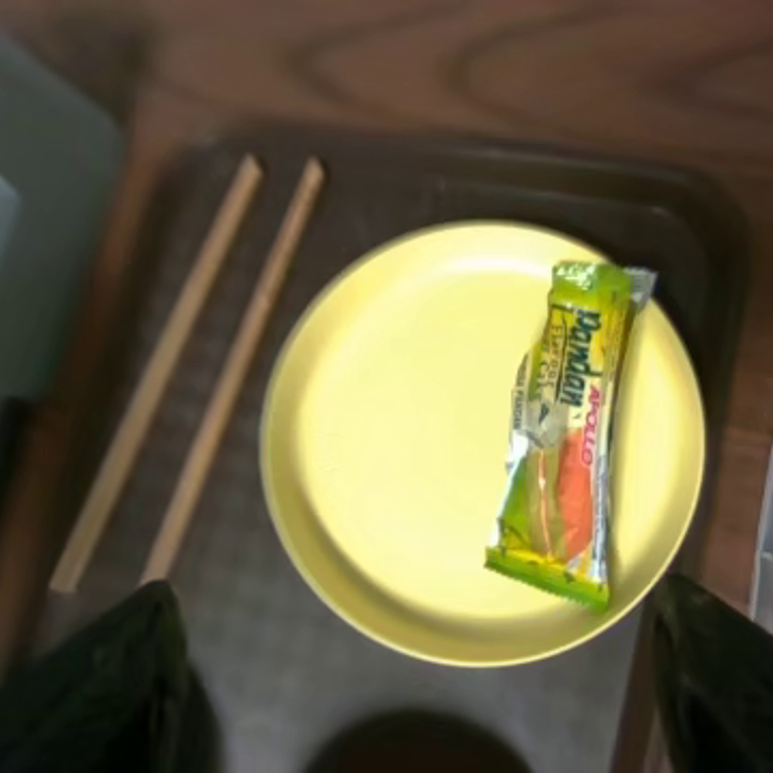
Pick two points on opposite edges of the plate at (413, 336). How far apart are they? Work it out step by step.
Real span: about 18.4 cm
Edge pixels: (483, 222), (483, 664)
Apparent span = 664 - 222 = 442 px
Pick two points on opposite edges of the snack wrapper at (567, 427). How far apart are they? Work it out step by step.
Real span: about 13.2 cm
Edge pixels: (545, 588), (591, 265)
Apparent span = sqrt((591 - 545)^2 + (588 - 265)^2) = 326 px
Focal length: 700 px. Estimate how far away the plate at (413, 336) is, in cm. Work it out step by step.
Depth = focal length * real span / apparent span = 700 * 18.4 / 442 = 29.1 cm
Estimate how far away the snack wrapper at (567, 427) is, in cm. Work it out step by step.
Depth = focal length * real span / apparent span = 700 * 13.2 / 326 = 28.3 cm
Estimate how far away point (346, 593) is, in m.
0.30
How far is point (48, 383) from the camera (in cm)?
38.1
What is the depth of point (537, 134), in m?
0.33
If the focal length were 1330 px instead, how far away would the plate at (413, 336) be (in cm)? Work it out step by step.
Depth = focal length * real span / apparent span = 1330 * 18.4 / 442 = 55.4 cm
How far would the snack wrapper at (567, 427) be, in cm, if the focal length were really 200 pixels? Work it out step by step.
Depth = focal length * real span / apparent span = 200 * 13.2 / 326 = 8.1 cm
